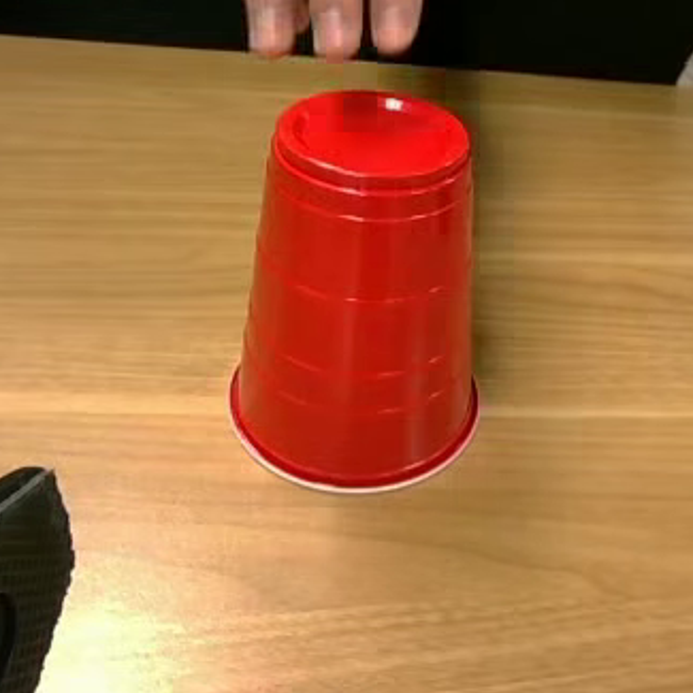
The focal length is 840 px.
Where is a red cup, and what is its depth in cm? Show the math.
Pixel: (352, 382)
Edges: (353, 92), (353, 489)
Size in pixels = 489 - 92 = 397 px
Real size ~ 13.3 cm
Depth = focal length * real size / size in pixels = 840 * 13.3 / 397 = 28.1 cm
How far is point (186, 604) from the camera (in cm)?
24.1
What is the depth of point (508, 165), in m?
0.499
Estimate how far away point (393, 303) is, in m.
0.252
